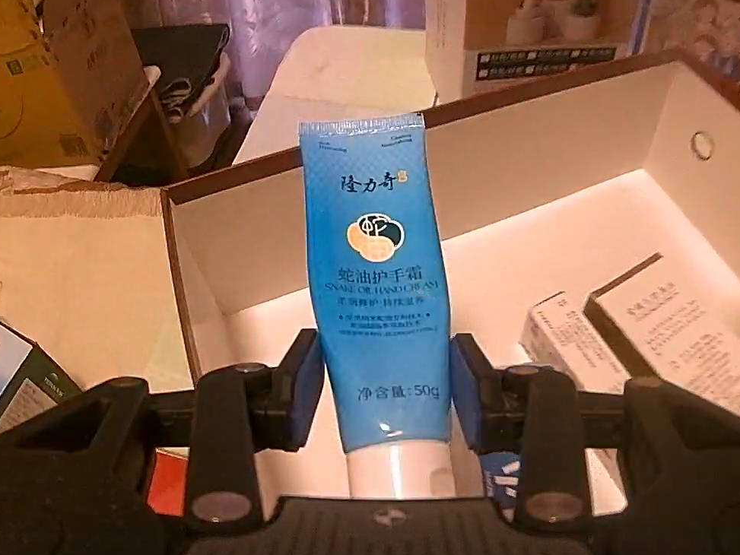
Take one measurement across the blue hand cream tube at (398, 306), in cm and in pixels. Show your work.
True span ≈ 3.7 cm
Endpoints: (315, 317), (448, 300)
Span in the image = √((448 − 315)² + (317 − 300)²) = 134 px
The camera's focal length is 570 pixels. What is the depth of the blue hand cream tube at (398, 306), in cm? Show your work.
Depth = focal length × true span ÷ span in the image = 570 × 3.7 ÷ 134 = 15.7 cm
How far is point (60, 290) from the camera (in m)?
0.703
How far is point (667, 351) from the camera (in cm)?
27.9
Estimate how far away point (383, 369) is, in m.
0.147
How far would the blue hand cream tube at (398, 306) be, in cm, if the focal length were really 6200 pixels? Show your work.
Depth = focal length × true span ÷ span in the image = 6200 × 3.7 ÷ 134 = 171.2 cm
